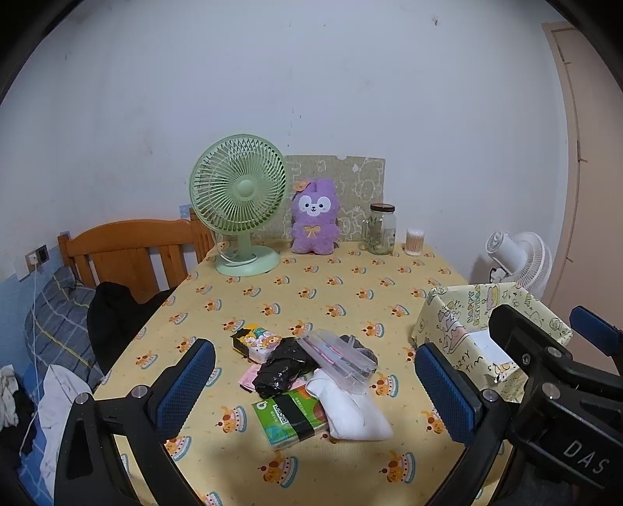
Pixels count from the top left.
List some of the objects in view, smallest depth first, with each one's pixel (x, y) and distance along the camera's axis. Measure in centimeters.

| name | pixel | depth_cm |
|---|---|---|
| white sock | [350, 416] | 19.3 |
| green tissue pack | [293, 416] | 21.1 |
| clear plastic case | [350, 369] | 22.8 |
| patterned storage box | [447, 317] | 24.6 |
| black plastic bag | [288, 361] | 26.4 |
| green desk fan | [240, 182] | 43.6 |
| purple plush toy | [315, 207] | 66.0 |
| glass jar | [378, 231] | 66.3 |
| cotton swab container | [414, 242] | 66.9 |

